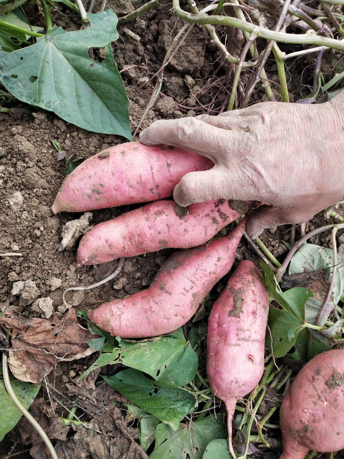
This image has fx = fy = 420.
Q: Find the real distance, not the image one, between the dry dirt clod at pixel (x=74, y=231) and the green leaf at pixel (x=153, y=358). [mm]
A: 134 mm.
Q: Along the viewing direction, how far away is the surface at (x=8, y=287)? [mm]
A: 377 mm.
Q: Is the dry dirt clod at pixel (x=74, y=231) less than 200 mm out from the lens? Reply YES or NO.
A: NO.
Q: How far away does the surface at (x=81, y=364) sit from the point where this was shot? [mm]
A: 395 mm.
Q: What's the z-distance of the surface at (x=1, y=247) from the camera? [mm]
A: 370 mm.
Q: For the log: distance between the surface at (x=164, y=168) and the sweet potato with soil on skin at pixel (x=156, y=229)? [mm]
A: 55 mm.
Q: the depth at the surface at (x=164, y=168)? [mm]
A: 369 mm.
